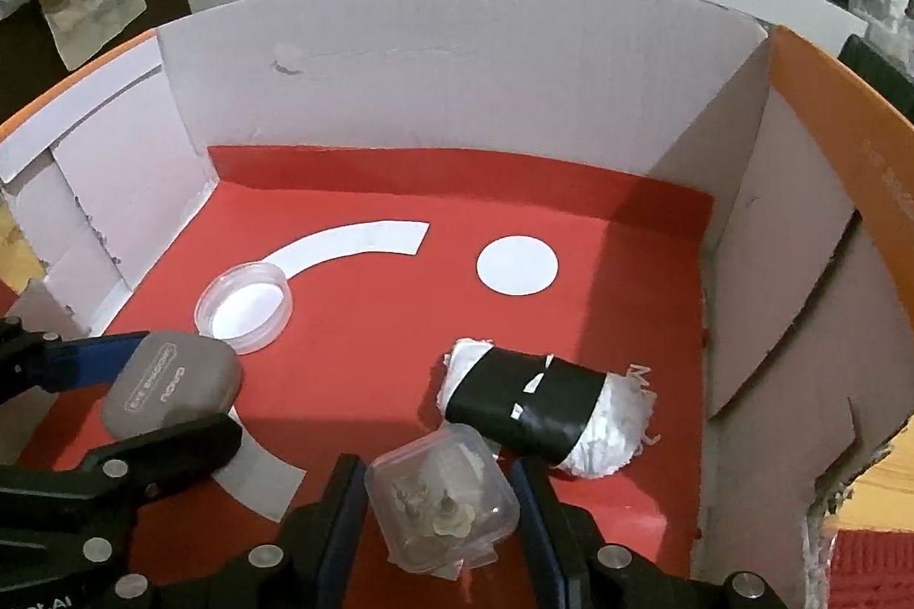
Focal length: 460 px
Would you say the circle near [515, 264] is wider than 0.08 metres? Answer yes or no.
no
Which one is deeper in the image, the circle near [515, 264] or the cardboard box near [598, 92]?
circle
